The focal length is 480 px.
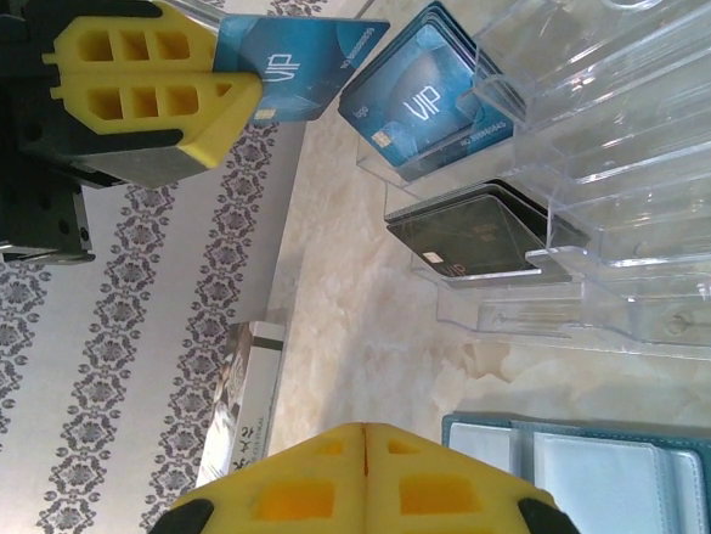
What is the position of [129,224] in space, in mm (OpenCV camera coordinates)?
(-342, -64, 722)

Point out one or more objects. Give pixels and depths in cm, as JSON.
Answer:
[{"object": "blue VIP card", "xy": [299, 50], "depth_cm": 16.0}]

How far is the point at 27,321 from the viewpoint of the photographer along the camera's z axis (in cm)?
66.0

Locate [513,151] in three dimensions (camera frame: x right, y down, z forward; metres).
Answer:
(0.059, -0.043, 0.178)

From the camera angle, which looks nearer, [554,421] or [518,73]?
[518,73]

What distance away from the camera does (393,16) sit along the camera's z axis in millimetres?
542

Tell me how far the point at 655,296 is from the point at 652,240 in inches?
0.95

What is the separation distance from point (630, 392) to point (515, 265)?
0.068 meters

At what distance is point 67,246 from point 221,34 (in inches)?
3.70

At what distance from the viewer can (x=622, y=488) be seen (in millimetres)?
177

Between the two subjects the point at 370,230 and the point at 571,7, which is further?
the point at 370,230

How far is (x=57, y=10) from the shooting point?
0.494 feet

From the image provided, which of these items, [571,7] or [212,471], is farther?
[212,471]

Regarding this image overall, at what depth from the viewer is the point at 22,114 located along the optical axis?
15.1 centimetres

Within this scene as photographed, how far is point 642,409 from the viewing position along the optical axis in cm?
18.5

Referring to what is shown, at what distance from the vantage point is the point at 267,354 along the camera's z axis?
0.610 meters

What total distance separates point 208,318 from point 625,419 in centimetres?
66.6

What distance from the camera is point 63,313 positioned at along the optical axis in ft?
2.228
